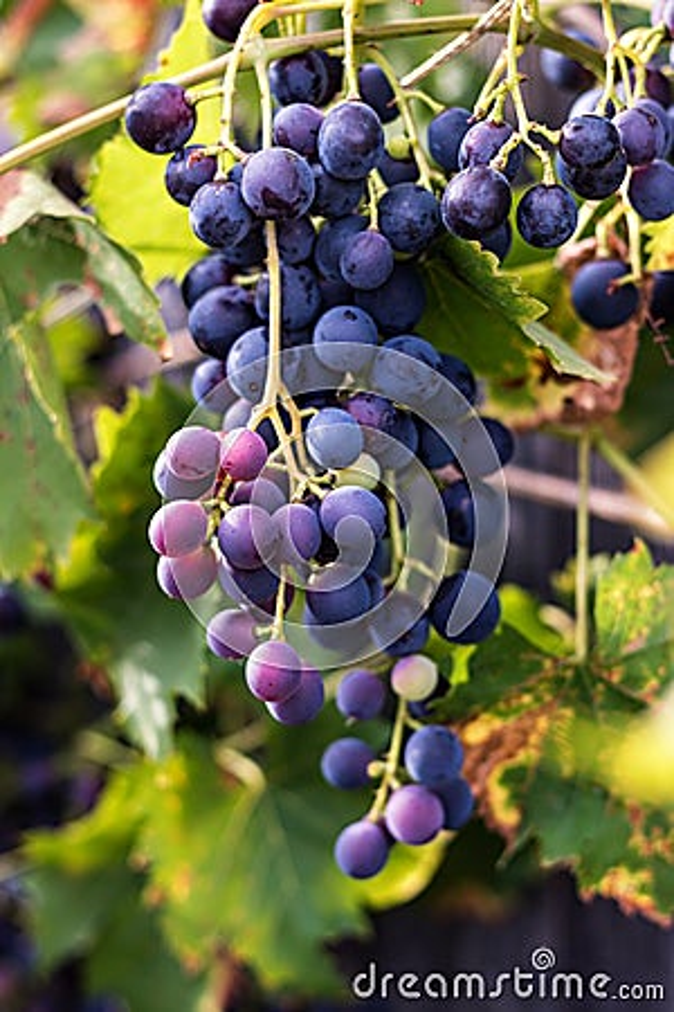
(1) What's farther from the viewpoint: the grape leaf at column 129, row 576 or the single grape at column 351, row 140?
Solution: the grape leaf
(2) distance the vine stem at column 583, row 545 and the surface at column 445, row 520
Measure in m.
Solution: 0.073 m
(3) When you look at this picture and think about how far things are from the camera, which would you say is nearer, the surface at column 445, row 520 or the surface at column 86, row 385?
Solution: the surface at column 445, row 520
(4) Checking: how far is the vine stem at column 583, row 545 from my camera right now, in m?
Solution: 0.496 m
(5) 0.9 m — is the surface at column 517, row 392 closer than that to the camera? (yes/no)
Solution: yes
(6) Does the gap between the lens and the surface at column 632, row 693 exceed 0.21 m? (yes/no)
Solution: yes
